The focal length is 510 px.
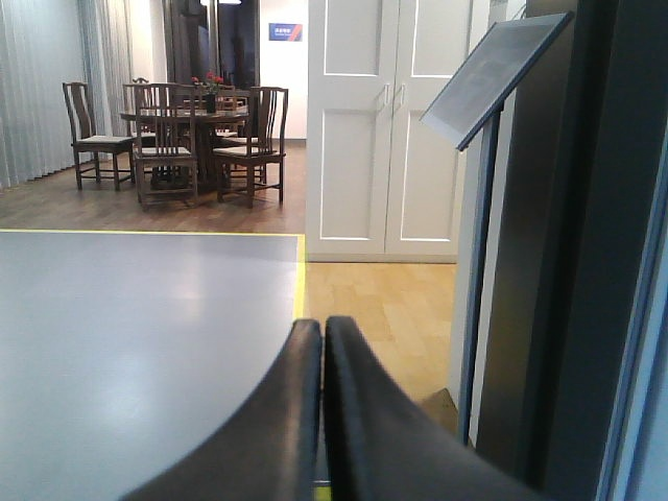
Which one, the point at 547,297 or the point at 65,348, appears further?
the point at 65,348

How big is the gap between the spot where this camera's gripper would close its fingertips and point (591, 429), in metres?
0.331

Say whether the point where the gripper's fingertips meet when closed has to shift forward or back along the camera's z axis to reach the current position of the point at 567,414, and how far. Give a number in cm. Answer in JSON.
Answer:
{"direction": "forward", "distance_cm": 26.2}

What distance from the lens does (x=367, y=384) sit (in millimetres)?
87

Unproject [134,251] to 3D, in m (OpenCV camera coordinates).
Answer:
(-1.113, 0.114, 3.055)

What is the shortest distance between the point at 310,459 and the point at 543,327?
0.347m

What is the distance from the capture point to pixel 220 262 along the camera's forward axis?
2811 millimetres

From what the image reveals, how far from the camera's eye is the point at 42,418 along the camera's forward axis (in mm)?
1630

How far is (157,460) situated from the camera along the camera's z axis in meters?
1.465

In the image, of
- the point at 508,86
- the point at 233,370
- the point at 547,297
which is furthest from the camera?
the point at 233,370

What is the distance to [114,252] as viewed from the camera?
3.046m

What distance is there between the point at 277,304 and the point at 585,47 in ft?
6.806

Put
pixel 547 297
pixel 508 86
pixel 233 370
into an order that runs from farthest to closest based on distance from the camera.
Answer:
pixel 233 370 > pixel 508 86 > pixel 547 297

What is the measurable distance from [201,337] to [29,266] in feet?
4.512

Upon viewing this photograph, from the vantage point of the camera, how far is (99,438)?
154.0 cm

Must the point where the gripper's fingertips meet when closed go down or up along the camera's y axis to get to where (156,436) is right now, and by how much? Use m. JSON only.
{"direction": "down", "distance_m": 0.584}

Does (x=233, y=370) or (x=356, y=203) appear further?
(x=356, y=203)

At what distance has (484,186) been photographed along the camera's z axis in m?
0.848

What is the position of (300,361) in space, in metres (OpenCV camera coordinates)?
(-0.004, 0.024, 0.095)

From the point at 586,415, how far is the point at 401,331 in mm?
1675

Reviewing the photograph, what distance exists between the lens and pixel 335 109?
8.317 ft

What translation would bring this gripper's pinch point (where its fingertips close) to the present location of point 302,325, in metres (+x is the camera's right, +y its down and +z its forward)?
(-0.004, -0.010, -0.011)

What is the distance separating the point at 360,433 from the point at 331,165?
2573 mm

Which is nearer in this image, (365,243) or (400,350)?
(400,350)

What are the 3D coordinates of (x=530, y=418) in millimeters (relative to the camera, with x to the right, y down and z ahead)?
(160, 142, 394)

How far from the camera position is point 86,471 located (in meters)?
1.422

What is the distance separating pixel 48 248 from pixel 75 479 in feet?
6.727
